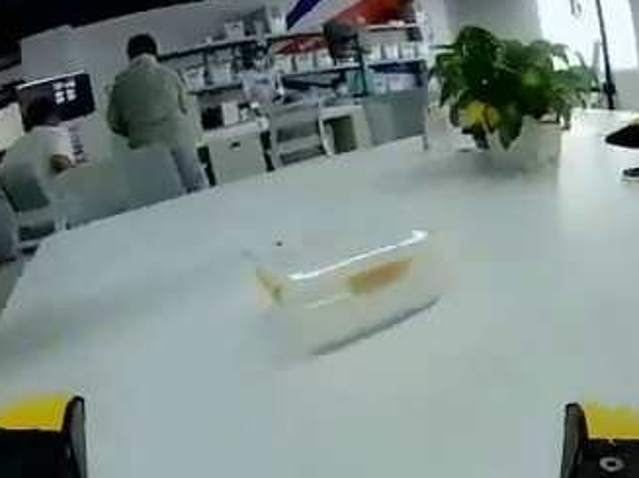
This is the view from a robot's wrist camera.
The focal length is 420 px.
(1) Work out how far the container located at (350, 285) is from the white table located at (491, 375). (Unit: inches) Just the number.
Solution: 6.1
(2) Compute the norm of the vector from the spot at pixel (499, 116) to the spot at pixel (210, 77). (Unit: inches) Just the number.
Solution: 233.1
(3) Can you tell how much farther the camera is from the container located at (350, 285) than from the white table located at (491, 375) in inches? Just the number.
Solution: 3.0
(4) From this vantage point, how far off is the spot at pixel (210, 77) in inches? Just the number.
Solution: 230.5
